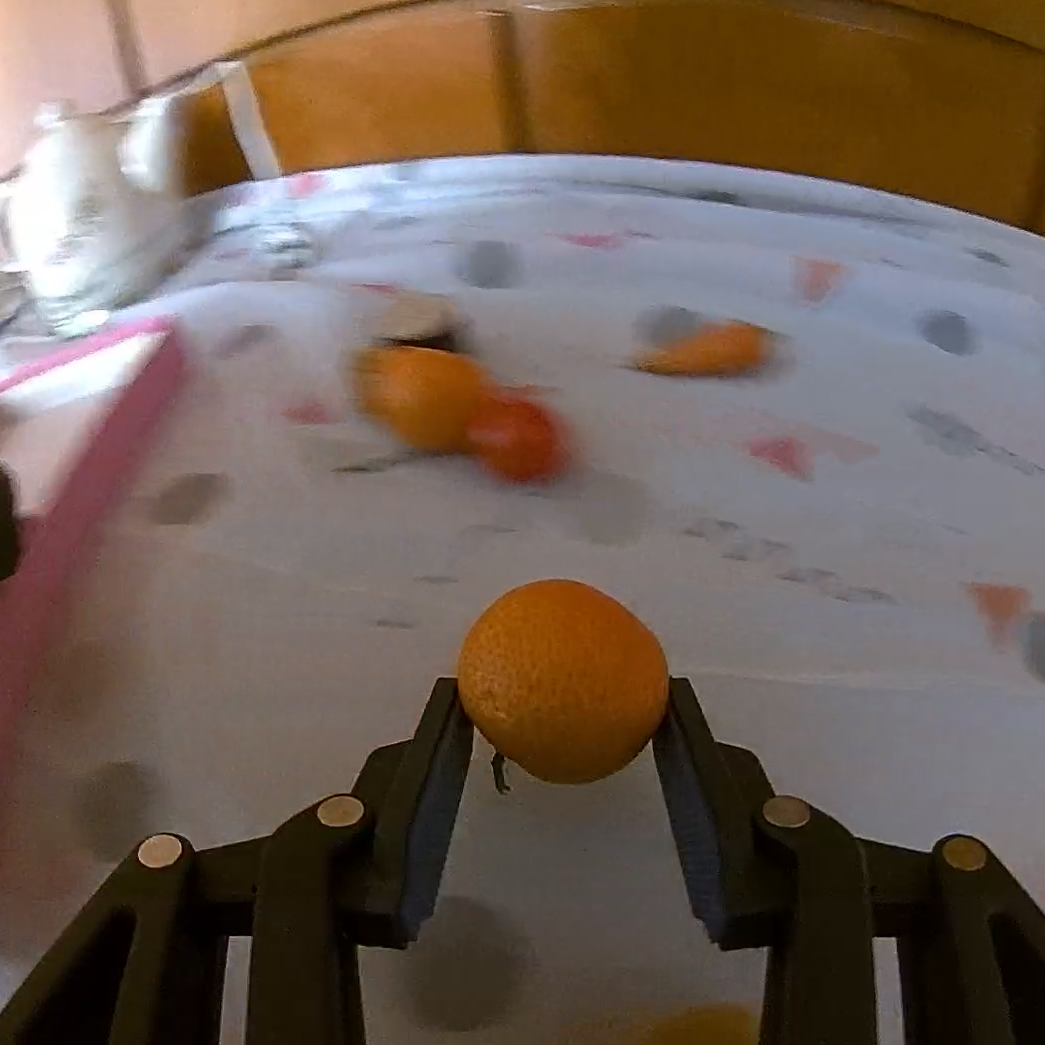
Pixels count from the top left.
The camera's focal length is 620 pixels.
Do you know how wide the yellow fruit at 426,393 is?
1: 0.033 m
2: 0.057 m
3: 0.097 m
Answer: 1
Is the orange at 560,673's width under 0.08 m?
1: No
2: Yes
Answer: 2
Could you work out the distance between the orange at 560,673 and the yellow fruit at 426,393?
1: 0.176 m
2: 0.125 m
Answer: 2
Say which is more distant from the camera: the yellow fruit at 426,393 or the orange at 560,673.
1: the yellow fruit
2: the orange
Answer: 1
